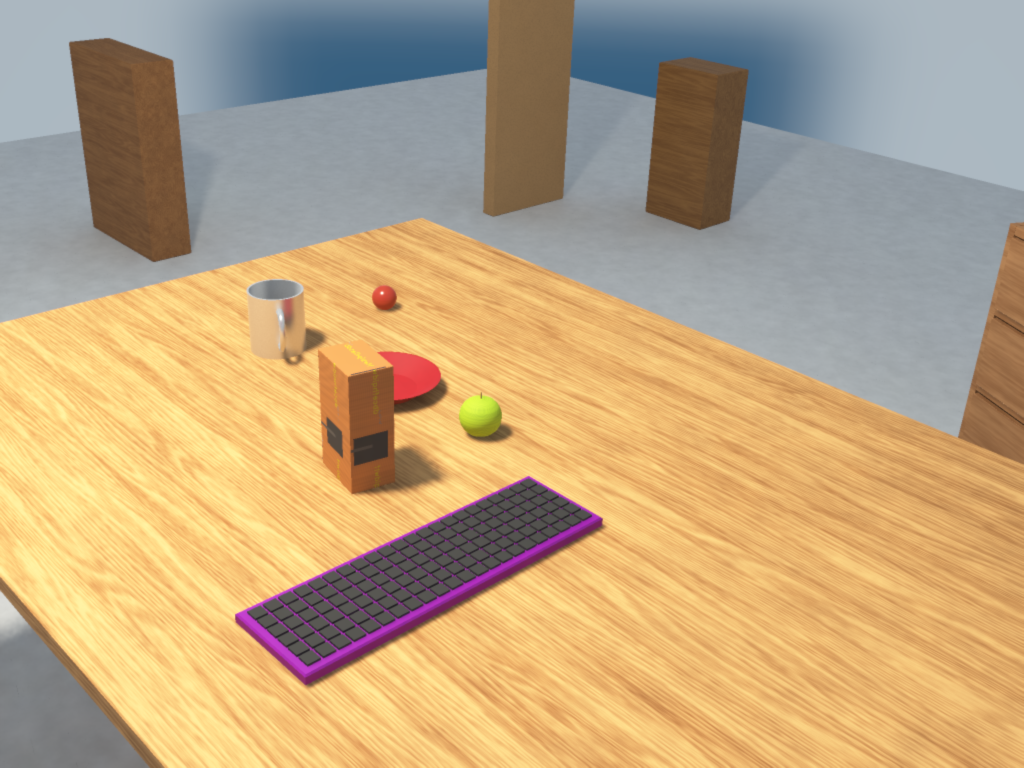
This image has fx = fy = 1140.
(1) What distance is the mug at (x=276, y=318) from the camera at?
a: 5.8 ft
b: 12.3 ft
Solution: a
(2) Estimate how far from the lens the ball at (x=384, y=297) is.
a: 11.2 ft
b: 6.4 ft
Solution: b
(3) Quick one: depth of the spot at pixel (x=382, y=615)?
a: 13.5 ft
b: 2.1 ft
c: 4.0 ft
d: 7.3 ft
Solution: c
(4) How far does the camera sit from the keyboard at (x=413, y=578)?
a: 4.2 ft
b: 13.0 ft
c: 23.1 ft
d: 7.4 ft
Solution: a
(5) Can you tell how far the box at (x=357, y=415) is from the camera?
a: 4.6 ft
b: 41.7 ft
c: 9.6 ft
d: 20.0 ft
Solution: a
(6) The spot at pixel (x=198, y=524) vs the spot at pixel (x=33, y=342), which is nearer the lens?
a: the spot at pixel (x=33, y=342)
b: the spot at pixel (x=198, y=524)
Solution: b
